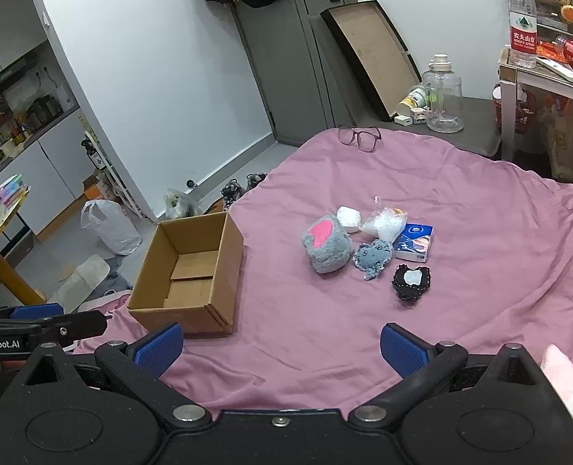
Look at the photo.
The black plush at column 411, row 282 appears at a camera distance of 416 millimeters.
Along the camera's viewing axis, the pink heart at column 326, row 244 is 473 millimeters out.
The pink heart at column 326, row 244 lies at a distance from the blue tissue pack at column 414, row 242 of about 145 millimeters.
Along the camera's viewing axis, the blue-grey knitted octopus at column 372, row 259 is 478 millimeters out.
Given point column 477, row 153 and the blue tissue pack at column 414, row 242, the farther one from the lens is point column 477, row 153.
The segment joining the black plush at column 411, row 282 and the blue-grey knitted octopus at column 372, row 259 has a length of 81 millimeters.
